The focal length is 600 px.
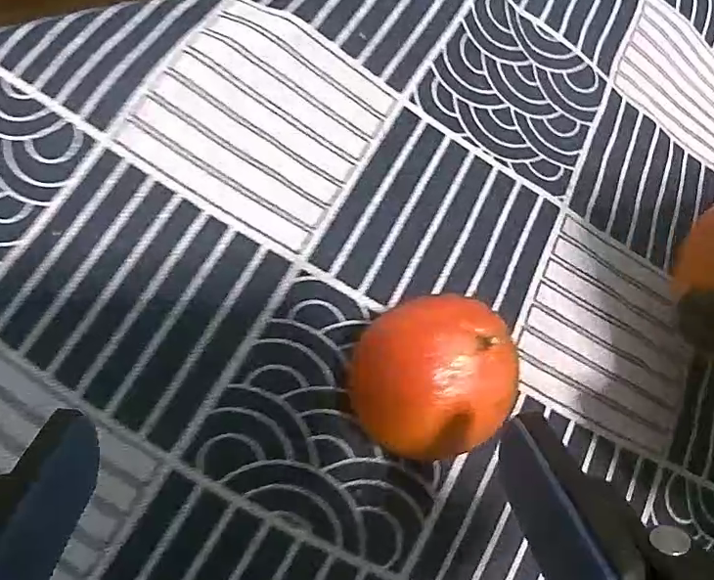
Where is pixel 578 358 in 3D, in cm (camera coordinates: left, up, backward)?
(-7.7, -2.4, -19.8)

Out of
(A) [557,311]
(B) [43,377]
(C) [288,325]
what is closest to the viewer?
(B) [43,377]

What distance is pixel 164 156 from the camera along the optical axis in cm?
17.9

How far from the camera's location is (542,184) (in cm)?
21.7

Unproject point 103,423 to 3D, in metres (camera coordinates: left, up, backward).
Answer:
(0.068, -0.037, -0.151)

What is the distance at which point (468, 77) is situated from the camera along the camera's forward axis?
21.7 centimetres

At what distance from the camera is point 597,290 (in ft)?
0.684

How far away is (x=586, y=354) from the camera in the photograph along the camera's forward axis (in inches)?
7.82

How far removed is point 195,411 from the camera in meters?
0.160

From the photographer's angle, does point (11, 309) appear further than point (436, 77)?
No

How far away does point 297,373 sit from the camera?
0.173 m

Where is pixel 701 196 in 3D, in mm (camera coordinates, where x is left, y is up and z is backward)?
(-158, 40, -238)

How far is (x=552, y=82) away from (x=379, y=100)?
0.079 m

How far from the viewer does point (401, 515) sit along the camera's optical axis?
164mm

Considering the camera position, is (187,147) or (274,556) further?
(187,147)

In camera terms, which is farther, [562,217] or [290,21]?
[562,217]

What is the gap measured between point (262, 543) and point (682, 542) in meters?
0.111

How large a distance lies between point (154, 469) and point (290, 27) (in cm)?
14.9

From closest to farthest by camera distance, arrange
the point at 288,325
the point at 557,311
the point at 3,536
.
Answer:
the point at 3,536 → the point at 288,325 → the point at 557,311

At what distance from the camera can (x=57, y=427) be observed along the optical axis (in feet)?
0.317

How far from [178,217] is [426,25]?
118mm

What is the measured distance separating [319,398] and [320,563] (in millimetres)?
48

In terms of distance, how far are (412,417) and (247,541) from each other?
56 millimetres
